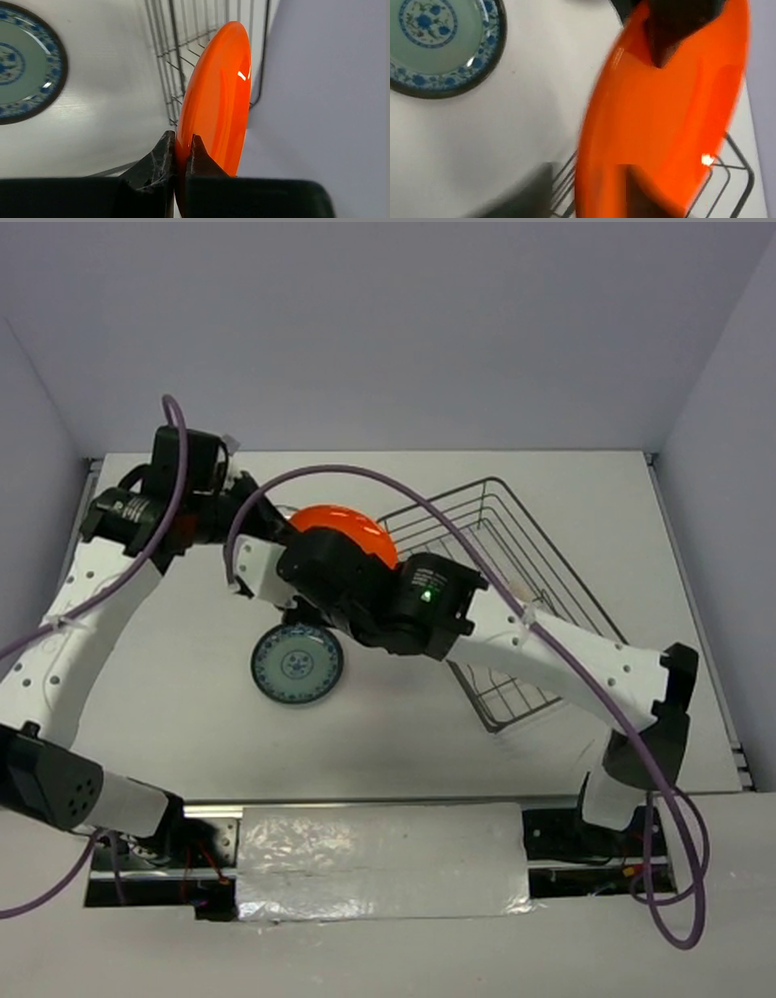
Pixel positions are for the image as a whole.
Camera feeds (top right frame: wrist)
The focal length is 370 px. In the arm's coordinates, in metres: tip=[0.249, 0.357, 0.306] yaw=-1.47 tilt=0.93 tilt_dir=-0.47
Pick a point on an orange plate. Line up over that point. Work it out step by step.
Orange plate: pixel (668, 117)
Going straight down, the gripper lands at: (437, 113)
Offset right in the image ≈ 0.085 m
Offset up in the image ≈ 0.013 m
Image right, in the arm's axes = (cos(yaw), sin(yaw)) = (cos(-1.47), sin(-1.47)) = (0.101, -0.995)
Image up, in the arm's axes = (-sin(yaw), cos(yaw)) = (0.995, 0.101)
Move = offset right · image right + offset up · image up = 0.085 · (0.101, -0.995) + 0.013 · (0.995, 0.101) = (0.022, -0.083) m
New position = tip + move = (0.249, 0.357) + (0.022, -0.083) = (0.271, 0.274) m
Length of the move = √(0.022² + (-0.083)²) = 0.086 m
Lined up to begin with (within 0.02 m)? 0.086 ≥ 0.02, so no
